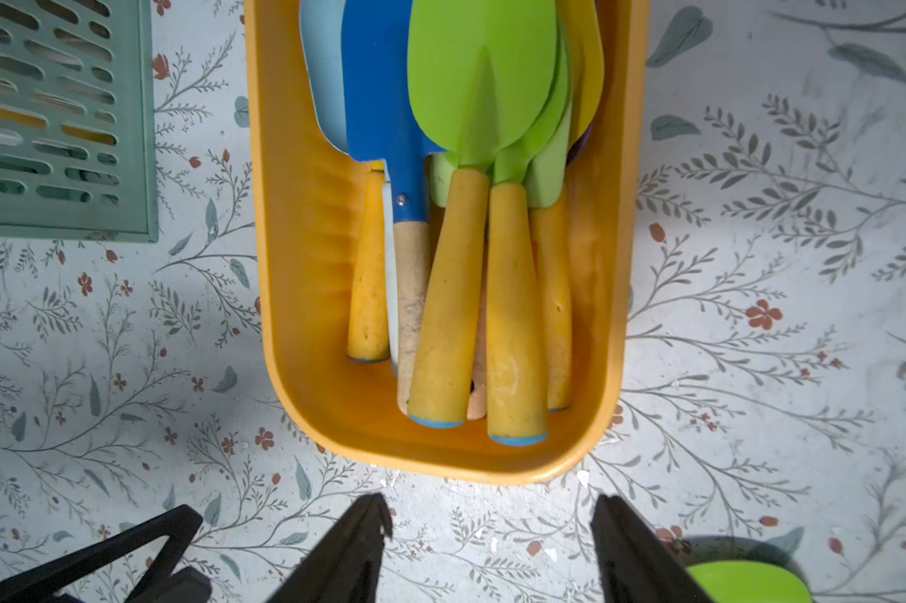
- Determine whether the wooden handle at (x=517, y=358) is wider than 11 millimetres.
= Yes
- Longest side of the wooden handle at (x=517, y=358) — how long? I need it in mm. Leave out the unit.
= 103
- Does the storage box at (x=337, y=395) or the wooden handle at (x=517, y=358) sit farther from the camera?
= storage box
